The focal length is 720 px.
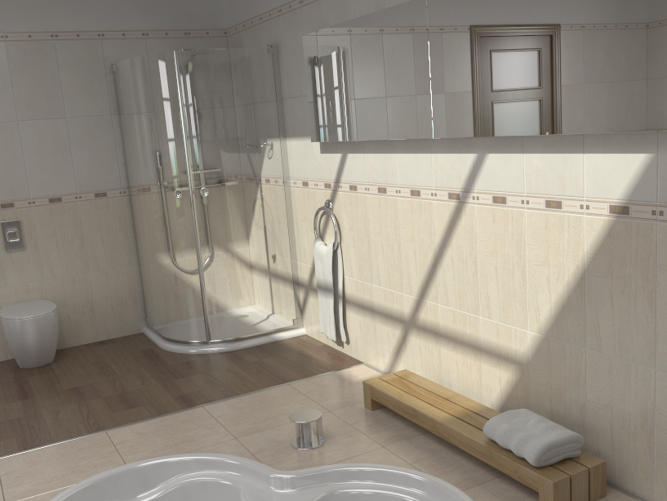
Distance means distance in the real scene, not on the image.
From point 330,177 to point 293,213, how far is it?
0.61m

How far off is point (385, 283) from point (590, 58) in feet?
5.92

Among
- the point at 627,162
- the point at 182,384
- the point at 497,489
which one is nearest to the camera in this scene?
the point at 627,162

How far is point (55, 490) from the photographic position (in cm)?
298

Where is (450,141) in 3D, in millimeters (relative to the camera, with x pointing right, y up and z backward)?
(520, 483, -3245)

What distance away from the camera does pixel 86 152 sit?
16.4 feet

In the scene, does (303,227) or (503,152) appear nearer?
(503,152)

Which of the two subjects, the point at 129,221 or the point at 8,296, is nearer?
the point at 8,296

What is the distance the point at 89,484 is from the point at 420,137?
81.6 inches

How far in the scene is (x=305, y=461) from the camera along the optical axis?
3.07 metres

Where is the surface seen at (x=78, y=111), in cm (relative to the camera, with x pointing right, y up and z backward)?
(-173, 94, -494)

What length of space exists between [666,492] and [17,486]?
2561 millimetres

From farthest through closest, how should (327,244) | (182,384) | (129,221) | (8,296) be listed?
(129,221) → (8,296) → (327,244) → (182,384)

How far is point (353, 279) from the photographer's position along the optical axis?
13.9 ft

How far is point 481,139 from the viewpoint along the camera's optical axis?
306cm

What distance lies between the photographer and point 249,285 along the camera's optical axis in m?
4.74

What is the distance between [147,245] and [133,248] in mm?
357

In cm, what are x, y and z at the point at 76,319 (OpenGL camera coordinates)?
(-181, -48, -508)

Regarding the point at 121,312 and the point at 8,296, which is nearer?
the point at 8,296

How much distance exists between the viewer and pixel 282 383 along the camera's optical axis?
4027 millimetres

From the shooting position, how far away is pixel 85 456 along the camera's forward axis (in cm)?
329

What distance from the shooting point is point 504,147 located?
9.66 ft

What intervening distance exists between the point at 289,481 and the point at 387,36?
2.04m
